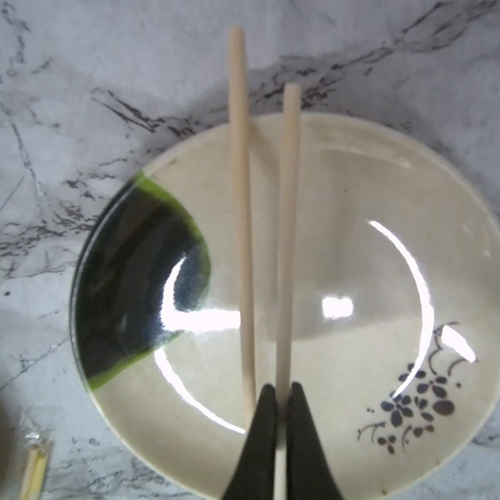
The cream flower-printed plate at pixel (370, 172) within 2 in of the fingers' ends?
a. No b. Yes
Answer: a. No
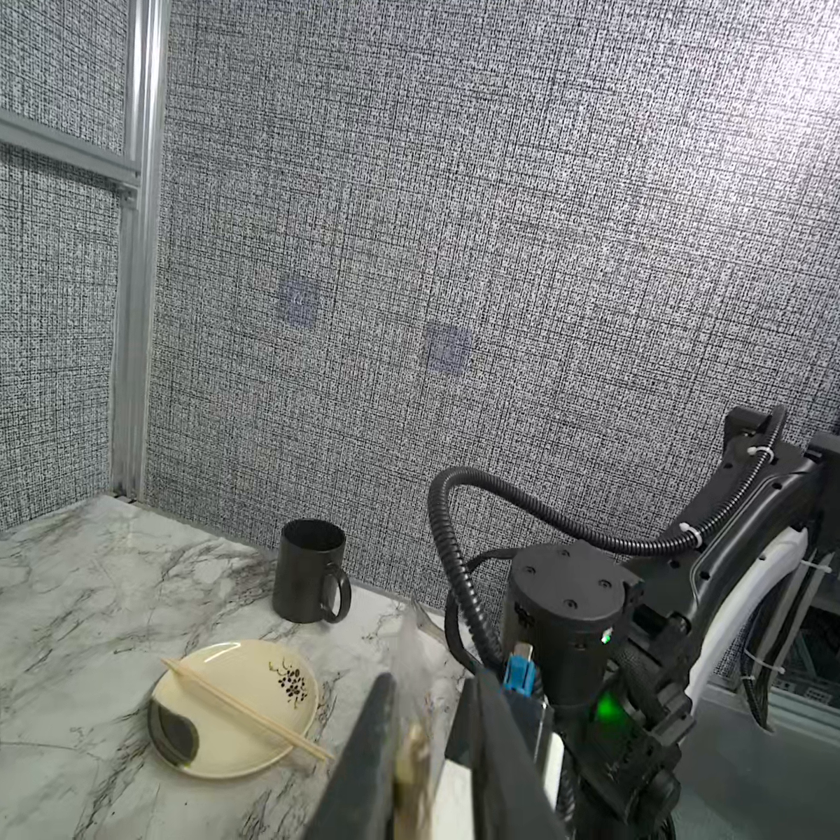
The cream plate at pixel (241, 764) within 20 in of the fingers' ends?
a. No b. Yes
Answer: b. Yes
